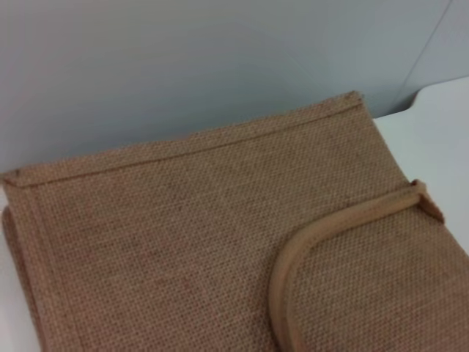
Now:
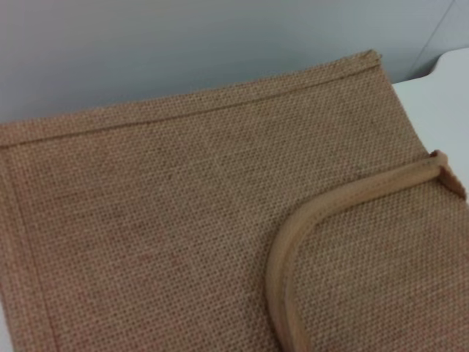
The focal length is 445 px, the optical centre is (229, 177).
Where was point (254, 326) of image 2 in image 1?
[260, 341]
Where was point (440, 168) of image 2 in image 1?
[420, 195]
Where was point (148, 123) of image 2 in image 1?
[159, 161]
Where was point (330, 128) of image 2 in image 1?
[320, 161]
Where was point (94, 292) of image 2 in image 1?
[118, 314]
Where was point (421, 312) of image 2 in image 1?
[407, 325]
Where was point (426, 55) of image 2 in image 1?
[406, 90]
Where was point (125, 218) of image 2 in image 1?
[142, 247]
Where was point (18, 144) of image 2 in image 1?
[46, 183]
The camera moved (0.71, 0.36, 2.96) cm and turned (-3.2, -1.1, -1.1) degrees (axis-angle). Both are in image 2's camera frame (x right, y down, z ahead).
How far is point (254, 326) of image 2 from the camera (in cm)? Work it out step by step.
Same point in image 1: (260, 341)
Lens distortion: small
With the camera's turn undone = (260, 341) rotated by (3.2, 1.1, 1.1) degrees = (265, 314)
Disparity in y = 314 - 326 = -12 px
Pixels from centre = 314 - 177 = 137 px
Depth = (focal length × move down - pixels from centre × move ahead) / disparity = (445 × 0.36 - 137 × 2.96) / (-12) = (160.2 - 405.52) / (-12) = -245.32 / (-12) = 20.4 cm
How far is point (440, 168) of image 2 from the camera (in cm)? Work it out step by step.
Same point in image 1: (420, 195)
Lens distortion: small
With the camera's turn undone = (420, 195) rotated by (3.2, 1.1, 1.1) degrees = (430, 174)
Disparity in x = 430 - 440 = -10 px
Pixels from centre = 430 - 229 = 201 px
Depth = (focal length × move right - pixels from centre × move ahead) / disparity = (445 × 0.71 - 201 × 2.96) / (-10) = (315.95 - 594.96) / (-10) = -279.01 / (-10) = 27.9 cm
